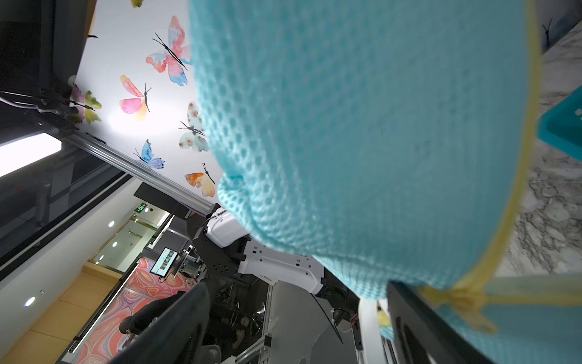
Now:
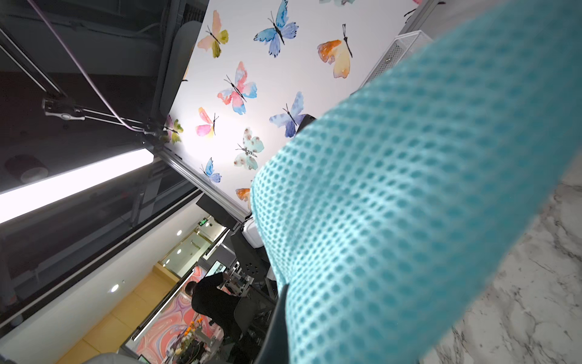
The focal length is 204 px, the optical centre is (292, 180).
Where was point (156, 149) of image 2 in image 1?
[63, 132]
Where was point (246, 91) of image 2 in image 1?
[185, 56]
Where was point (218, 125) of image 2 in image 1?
[152, 98]
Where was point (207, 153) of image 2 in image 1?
[141, 134]
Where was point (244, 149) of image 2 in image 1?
[190, 128]
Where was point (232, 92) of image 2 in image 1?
[166, 57]
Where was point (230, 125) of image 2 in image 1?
[169, 98]
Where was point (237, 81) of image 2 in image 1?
[172, 42]
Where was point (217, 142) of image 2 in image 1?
[153, 120]
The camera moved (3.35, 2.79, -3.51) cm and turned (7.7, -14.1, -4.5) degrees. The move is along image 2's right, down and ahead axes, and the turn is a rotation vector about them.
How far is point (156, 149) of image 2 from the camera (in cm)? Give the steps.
Same point in image 1: (63, 132)
Lens distortion: small
With the camera's turn undone = (63, 132) rotated by (-7.7, 14.1, 4.5) degrees = (159, 154)
Shift in y = 154 - 149 = 5 px, too small to triangulate
Depth by eye ~ 77.1 cm
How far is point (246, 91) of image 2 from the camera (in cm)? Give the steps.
Same point in image 1: (185, 56)
Lens distortion: small, but non-square pixels can throw off triangulation
Depth by eye ~ 69.6 cm
